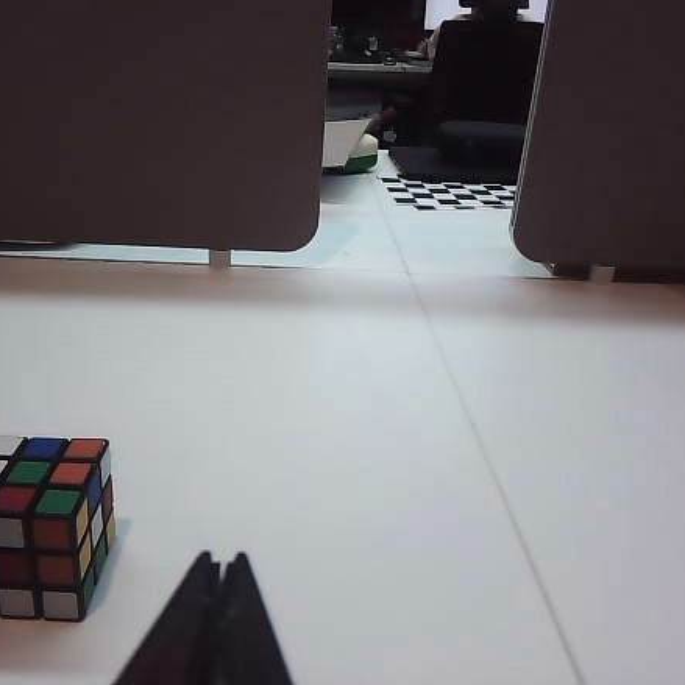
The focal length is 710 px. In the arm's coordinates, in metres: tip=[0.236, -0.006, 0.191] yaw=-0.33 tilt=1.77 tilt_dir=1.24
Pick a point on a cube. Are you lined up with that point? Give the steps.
Cube: at (28, 528)
Where the gripper would land if lowered vertically: below the picture
Error right in the picture ≈ -0.096 m
Error up in the picture ≈ 0.167 m
Picture right, in the arm's axes = (cos(yaw), sin(yaw)) = (cos(-0.33), sin(-0.33)) = (0.946, -0.324)
Picture up, in the arm's axes = (-sin(yaw), cos(yaw)) = (0.324, 0.946)
Move = error right · picture right + error up · picture up = -0.096 · (0.946, -0.324) + 0.167 · (0.324, 0.946) = (-0.037, 0.189) m
Goal = tip + move = (0.236, -0.006) + (-0.037, 0.189) = (0.199, 0.183) m
Distance to move = √((-0.037)² + 0.189²) = 0.193 m
Lined up (within 0.02 m)? 0.193 ≥ 0.02, so no
